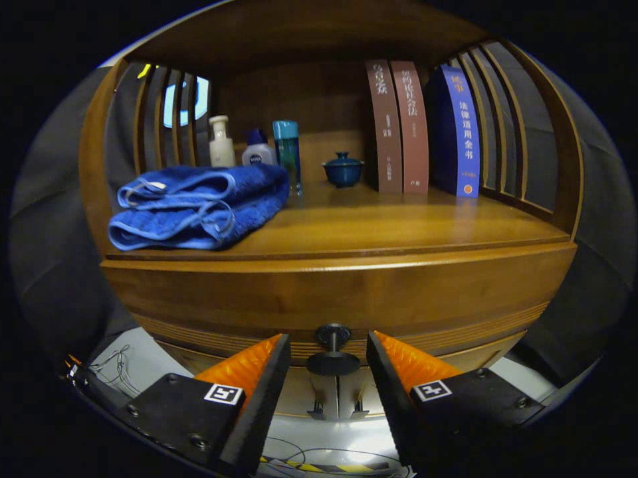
**Question:** Distance of the teal bottle at 287,154 relative to the white-and-blue bottle at 258,151 in inches? Answer in a sentence.
**Answer:** Measured point to point, the white-and-blue bottle at 258,151 and the teal bottle at 287,154 are 2.4 inches apart.

**Question:** Camera distance of the surface at 219,312 in inches? Answer in a sentence.
**Answer:** Measured from the camera, the surface at 219,312 is 5.7 inches away.

**Question:** Camera-to-countertop at 401,229 range in inches? Answer in a sentence.
**Answer:** By my estimate, the countertop at 401,229 is 6.4 inches from the camera.

